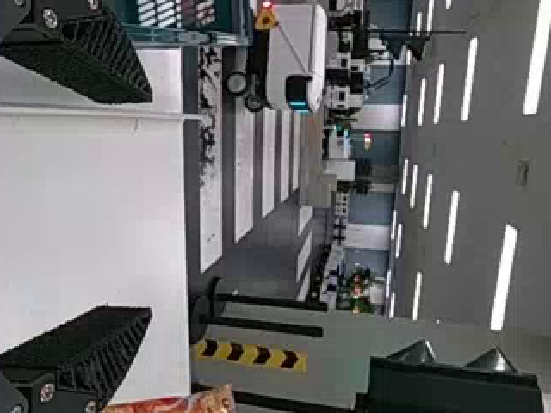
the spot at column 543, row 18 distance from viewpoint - 11 ft
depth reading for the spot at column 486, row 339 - 9 ft
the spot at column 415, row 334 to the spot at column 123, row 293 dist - 9 ft
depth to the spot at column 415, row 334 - 9 ft
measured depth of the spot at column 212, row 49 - 9 ft
